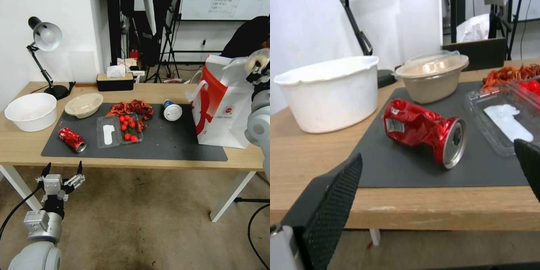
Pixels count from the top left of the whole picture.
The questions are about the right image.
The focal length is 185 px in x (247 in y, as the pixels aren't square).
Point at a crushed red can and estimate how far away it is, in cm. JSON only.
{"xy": [425, 131], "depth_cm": 24.3}
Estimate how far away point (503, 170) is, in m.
0.225
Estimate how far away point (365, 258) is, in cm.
104.2
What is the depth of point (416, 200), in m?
0.205
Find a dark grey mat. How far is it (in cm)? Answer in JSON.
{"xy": [399, 168], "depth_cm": 25.4}
